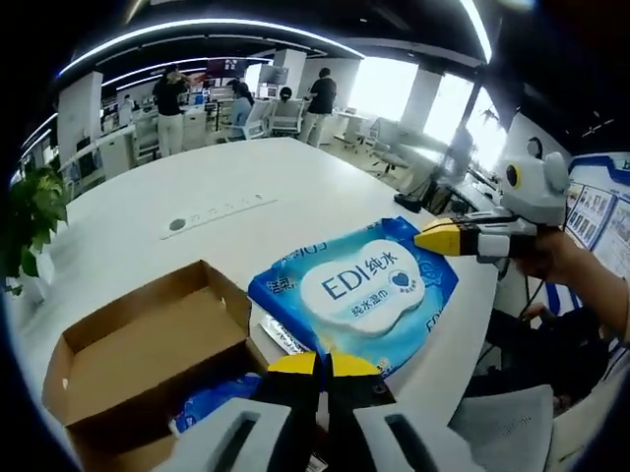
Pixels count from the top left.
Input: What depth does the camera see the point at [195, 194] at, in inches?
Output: ~17.8 inches
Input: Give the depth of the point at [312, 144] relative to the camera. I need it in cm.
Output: ~314.2 centimeters
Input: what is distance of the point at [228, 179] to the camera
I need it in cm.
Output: ~53.3 centimeters
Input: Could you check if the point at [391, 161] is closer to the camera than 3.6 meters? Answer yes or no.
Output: Yes
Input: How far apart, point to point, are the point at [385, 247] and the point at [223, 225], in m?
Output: ~0.338 meters
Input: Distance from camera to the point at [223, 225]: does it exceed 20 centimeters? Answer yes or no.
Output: Yes
